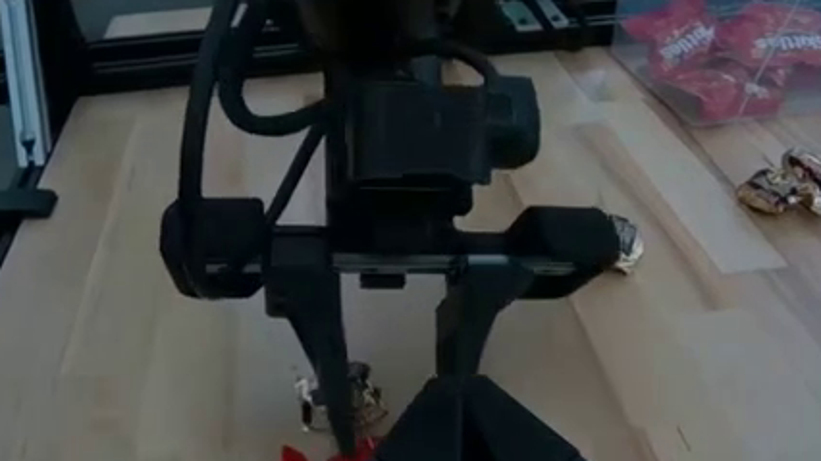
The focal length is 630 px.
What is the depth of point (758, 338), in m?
0.324
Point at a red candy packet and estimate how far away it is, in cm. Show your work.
Position in the image: (673, 27)
Endpoints: (662, 9), (691, 66)
Size in the image = √((691 - 662)² + (66 - 9)²) = 64 px
Physical size ≈ 4.9 cm
Distance from the camera = focal length × physical size / size in the image = 630 × 4.9 / 64 = 48.2 cm
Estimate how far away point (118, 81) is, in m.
0.541
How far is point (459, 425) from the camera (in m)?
0.083
